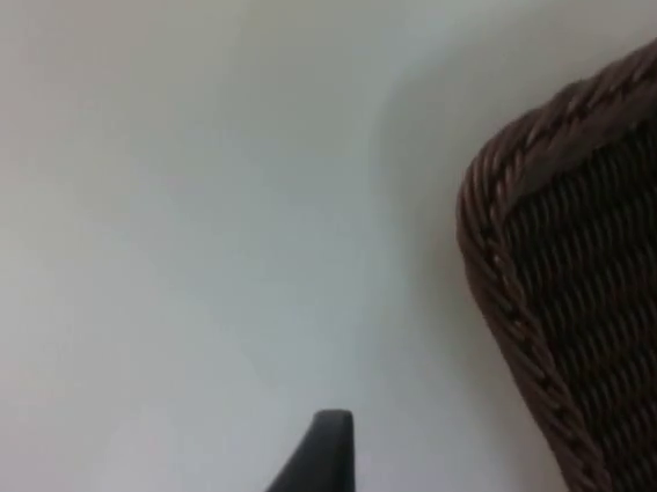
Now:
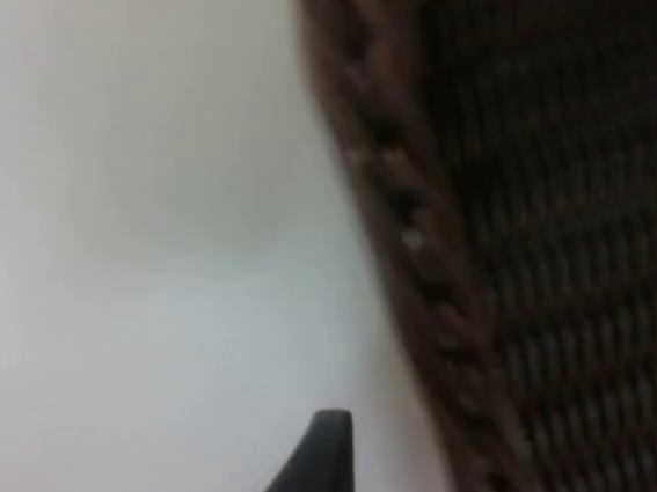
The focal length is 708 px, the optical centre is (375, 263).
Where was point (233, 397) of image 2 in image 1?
[423, 470]
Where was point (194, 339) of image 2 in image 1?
[398, 441]
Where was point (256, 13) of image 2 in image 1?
[402, 259]
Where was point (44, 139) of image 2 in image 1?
[311, 350]
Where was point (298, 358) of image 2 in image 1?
[454, 439]
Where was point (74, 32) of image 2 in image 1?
[318, 293]
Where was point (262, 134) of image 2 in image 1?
[415, 320]
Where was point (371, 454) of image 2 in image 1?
[505, 489]
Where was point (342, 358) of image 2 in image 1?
[478, 434]
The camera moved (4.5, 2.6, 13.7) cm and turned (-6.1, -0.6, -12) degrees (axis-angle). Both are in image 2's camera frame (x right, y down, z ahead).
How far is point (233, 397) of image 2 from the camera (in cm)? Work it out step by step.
Same point in image 1: (423, 470)
Lens distortion: small
Without the rotation = (423, 470) rotated by (6.1, 0.6, 12) degrees = (394, 397)
Disparity in x = 394 - 233 = 161 px
Pixels from centre = 394 - 375 = 19 px
Depth = (focal length * move right - pixels from centre * move ahead) / disparity = (708 * 4.5 - 19 * 13.7) / 161 = (3186 - 260.3) / 161 = 2925.7 / 161 = 18.2 cm
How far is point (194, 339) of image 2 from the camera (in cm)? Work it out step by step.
Same point in image 1: (398, 441)
Lens distortion: small
Without the rotation = (398, 441) rotated by (6.1, 0.6, 12) degrees = (376, 365)
Disparity in x = 376 - 194 = 182 px
Pixels from centre = 376 - 375 = 1 px
Depth = (focal length * move right - pixels from centre * move ahead) / disparity = (708 * 4.5 - 1 * 13.7) / 182 = (3186 - 13.7) / 182 = 3172.3 / 182 = 17.4 cm
